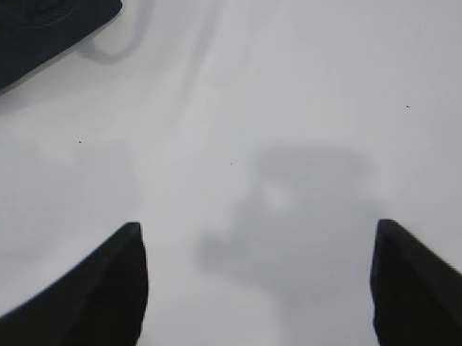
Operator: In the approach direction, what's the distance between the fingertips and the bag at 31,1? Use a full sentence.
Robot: Measured along the approach axis, the fingertips are short of the bag at 31,1 by 26.6 cm.
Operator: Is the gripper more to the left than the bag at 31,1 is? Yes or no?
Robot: no
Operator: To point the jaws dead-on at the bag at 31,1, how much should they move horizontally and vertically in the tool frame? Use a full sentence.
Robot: To line the gripper up with the bag at 31,1 in its own frame, it should move 16.3 cm left and 3.5 cm up.
